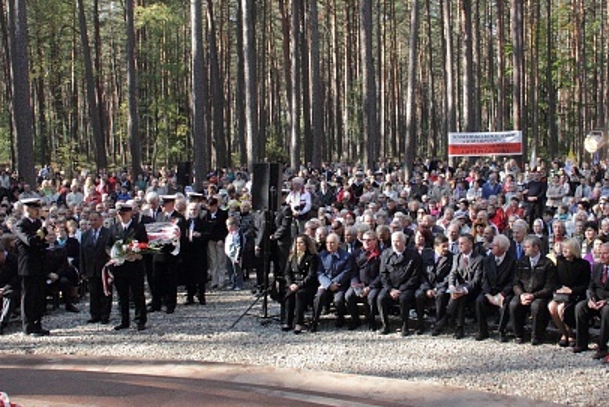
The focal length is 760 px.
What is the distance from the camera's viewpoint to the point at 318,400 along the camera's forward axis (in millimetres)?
7282

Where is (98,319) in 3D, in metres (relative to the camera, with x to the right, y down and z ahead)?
(-3.16, 1.78, 11.94)

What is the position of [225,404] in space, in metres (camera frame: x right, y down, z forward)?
(-0.70, 1.80, 6.88)

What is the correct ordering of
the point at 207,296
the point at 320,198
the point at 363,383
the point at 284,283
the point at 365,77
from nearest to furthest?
the point at 363,383 < the point at 284,283 < the point at 207,296 < the point at 320,198 < the point at 365,77

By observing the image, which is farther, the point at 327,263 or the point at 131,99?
the point at 131,99

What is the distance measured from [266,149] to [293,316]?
33.4m

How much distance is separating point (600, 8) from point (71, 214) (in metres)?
38.9

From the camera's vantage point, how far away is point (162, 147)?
43769 millimetres

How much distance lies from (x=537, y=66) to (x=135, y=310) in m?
32.7

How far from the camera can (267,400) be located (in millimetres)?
7059

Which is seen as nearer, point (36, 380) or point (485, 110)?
point (36, 380)

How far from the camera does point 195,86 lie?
20.9 meters

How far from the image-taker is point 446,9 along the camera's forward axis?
1225 inches

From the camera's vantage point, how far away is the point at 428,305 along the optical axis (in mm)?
10251

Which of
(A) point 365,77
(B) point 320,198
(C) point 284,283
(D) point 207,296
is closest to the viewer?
(C) point 284,283

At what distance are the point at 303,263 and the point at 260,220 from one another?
102 inches

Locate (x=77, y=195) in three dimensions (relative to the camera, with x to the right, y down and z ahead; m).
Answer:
(-6.25, -0.21, 21.44)

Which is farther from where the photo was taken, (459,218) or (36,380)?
(459,218)

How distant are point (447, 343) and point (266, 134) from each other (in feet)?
120

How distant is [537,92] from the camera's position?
134 feet

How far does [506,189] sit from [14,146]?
3143 centimetres

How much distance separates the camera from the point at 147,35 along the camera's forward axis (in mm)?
41805

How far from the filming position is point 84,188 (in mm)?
22906
